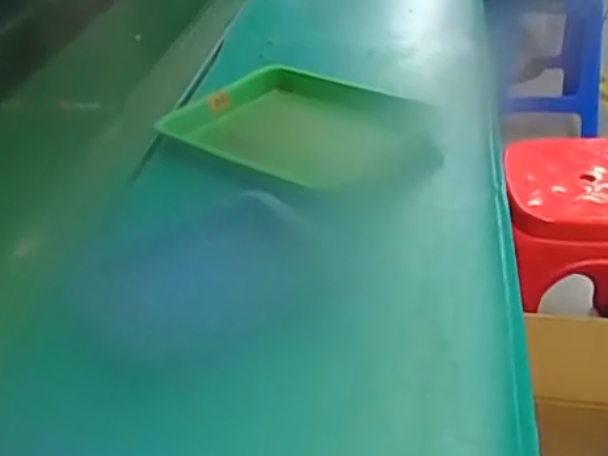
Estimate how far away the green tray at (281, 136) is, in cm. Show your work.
Edges: (193, 101), (437, 167)
Physical span ≈ 22.1 cm
Apparent span = √((437 - 193)² + (167 - 101)²) = 253 px
Focal length ≈ 730 px
Distance = focal length · physical span / apparent span = 730 · 22.1 / 253 = 63.8 cm
